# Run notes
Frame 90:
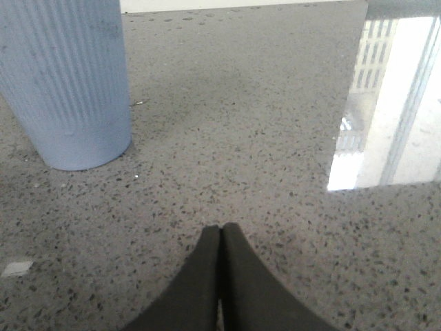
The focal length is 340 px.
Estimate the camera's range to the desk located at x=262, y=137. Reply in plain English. 22.8 cm, roughly.
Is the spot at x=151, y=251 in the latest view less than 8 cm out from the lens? No.
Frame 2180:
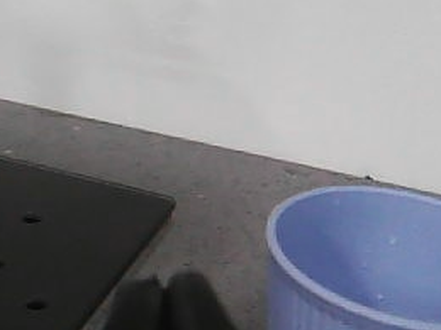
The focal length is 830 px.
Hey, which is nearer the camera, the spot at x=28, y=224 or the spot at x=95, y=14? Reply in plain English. I'd say the spot at x=28, y=224.
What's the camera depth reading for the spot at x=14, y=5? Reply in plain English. Roughly 58.4 cm.
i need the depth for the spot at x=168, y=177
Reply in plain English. 52.4 cm.
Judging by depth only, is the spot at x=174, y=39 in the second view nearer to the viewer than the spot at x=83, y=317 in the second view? No.
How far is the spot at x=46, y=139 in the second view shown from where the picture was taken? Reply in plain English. Looks like 55.5 cm.
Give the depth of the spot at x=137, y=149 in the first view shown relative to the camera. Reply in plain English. Its depth is about 21.9 cm.
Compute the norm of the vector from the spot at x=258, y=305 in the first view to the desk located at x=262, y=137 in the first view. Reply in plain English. I'd say 16.6 cm.
